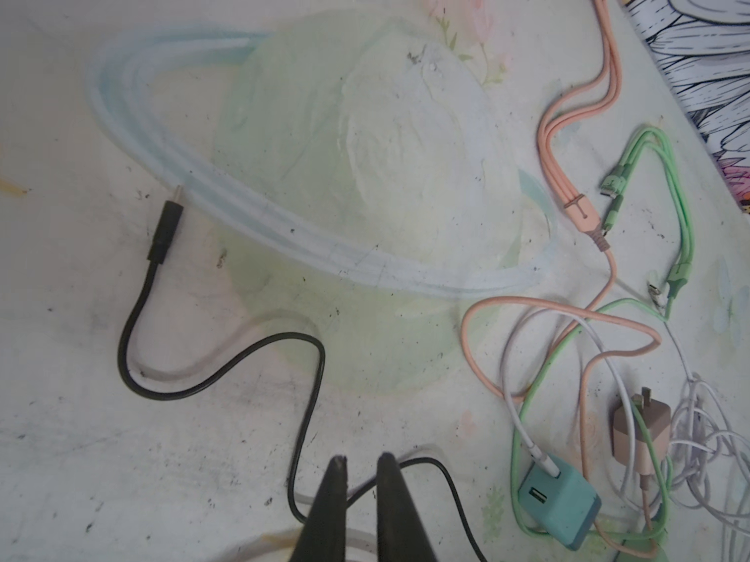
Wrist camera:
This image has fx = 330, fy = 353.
Determine whether a 90 millimeters forward translation of the gripper moves the fingertips beyond the point level with the brown adapter @ x=655, y=411.
Options: No | Yes

No

To narrow the gripper's gap from the teal charger @ x=559, y=500, is a move to the left or to the right needed?
Options: right | left

right

On the screen, to get to the brown adapter @ x=655, y=411, which vertical direction does the teal charger @ x=559, y=500 need to take?
Options: up | down

up

Right or left — which way should the gripper go to line up with the brown adapter @ x=655, y=411?
Options: left | right

right

